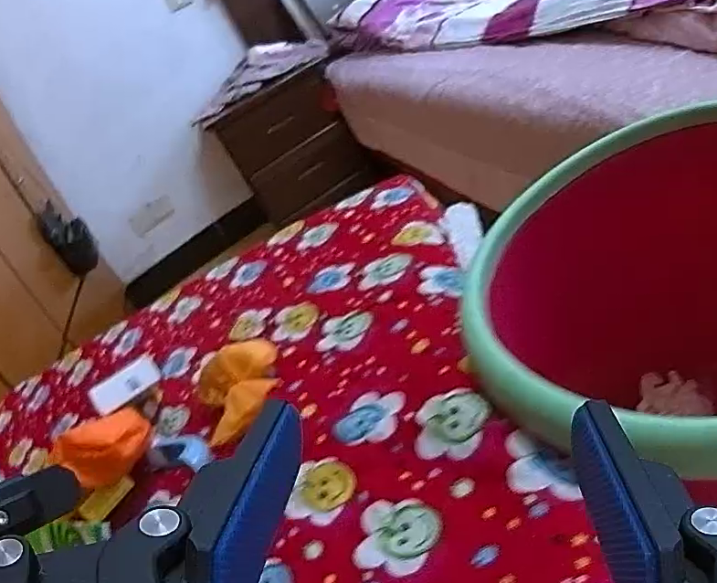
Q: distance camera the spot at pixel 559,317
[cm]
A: Estimated at 35.4 cm.
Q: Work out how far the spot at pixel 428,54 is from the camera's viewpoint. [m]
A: Roughly 1.322 m from the viewpoint.
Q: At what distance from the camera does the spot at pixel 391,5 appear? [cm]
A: Somewhere near 159.2 cm.
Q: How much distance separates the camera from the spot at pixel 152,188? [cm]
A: The spot at pixel 152,188 sits about 204.1 cm away.
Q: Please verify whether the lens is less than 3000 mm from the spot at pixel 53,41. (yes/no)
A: yes
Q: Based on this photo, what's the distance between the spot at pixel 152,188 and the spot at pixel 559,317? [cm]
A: Around 196.5 cm, point to point.
